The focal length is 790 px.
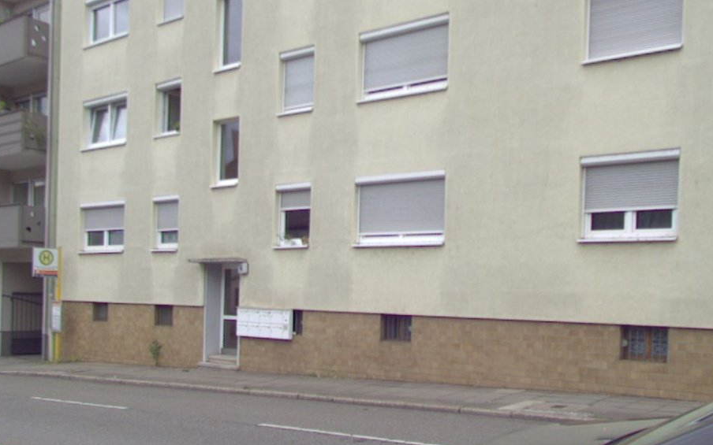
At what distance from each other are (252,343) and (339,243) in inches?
134

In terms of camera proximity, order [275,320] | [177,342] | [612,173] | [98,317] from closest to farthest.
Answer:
1. [612,173]
2. [275,320]
3. [177,342]
4. [98,317]

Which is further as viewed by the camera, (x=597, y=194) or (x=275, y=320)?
(x=275, y=320)

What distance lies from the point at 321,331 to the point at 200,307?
13.0 ft

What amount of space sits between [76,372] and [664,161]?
14.7 meters

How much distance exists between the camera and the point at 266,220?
59.0ft

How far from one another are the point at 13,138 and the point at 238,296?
10.1m

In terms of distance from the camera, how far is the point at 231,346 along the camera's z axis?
66.3 ft

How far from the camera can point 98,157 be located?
73.9 ft

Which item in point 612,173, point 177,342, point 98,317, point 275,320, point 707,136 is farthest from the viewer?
point 98,317

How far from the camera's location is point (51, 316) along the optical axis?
2297cm

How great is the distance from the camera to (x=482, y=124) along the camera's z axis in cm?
1456

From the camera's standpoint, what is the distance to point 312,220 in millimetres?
17031

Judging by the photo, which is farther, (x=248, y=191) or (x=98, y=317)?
(x=98, y=317)

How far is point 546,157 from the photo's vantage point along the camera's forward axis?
44.9 feet

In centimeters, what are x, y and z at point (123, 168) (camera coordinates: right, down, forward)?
(-637, -141, 2171)

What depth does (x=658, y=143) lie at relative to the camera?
12478 millimetres

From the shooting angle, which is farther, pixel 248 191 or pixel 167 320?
pixel 167 320

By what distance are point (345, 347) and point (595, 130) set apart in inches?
258

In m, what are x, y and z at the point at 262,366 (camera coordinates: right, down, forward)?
(-2.14, 3.19, 17.70)

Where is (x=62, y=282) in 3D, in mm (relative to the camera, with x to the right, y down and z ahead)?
(-8677, 1739, 23233)

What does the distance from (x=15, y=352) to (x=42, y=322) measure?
1.36 metres

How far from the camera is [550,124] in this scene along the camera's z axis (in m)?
13.7
